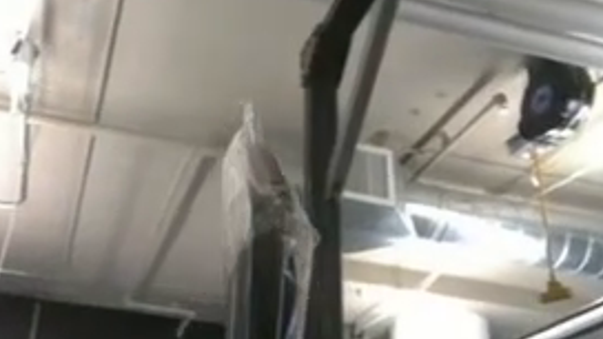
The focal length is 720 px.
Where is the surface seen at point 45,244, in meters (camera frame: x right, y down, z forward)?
(-1.506, 0.434, 4.043)

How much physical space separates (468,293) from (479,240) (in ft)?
1.895

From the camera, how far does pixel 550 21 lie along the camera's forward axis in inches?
87.70

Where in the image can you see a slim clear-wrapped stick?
[253, 233]

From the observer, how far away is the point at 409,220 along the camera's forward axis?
351.0 cm

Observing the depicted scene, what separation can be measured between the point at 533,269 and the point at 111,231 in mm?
2224

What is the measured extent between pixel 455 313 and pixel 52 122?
2.579 m

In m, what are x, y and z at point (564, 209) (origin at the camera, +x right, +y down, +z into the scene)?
(1.264, 0.211, 3.777)

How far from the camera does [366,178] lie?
3412mm

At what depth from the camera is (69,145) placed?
3.305 m

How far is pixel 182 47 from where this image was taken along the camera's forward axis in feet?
9.361

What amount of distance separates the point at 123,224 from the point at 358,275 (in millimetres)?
1335

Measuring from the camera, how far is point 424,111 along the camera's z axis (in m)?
3.304

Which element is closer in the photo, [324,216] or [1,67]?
[324,216]

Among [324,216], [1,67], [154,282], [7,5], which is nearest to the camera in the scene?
[324,216]

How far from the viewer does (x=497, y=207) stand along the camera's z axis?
3671 mm

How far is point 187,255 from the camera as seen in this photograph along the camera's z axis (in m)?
4.185

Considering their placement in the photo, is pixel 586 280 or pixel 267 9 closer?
pixel 267 9
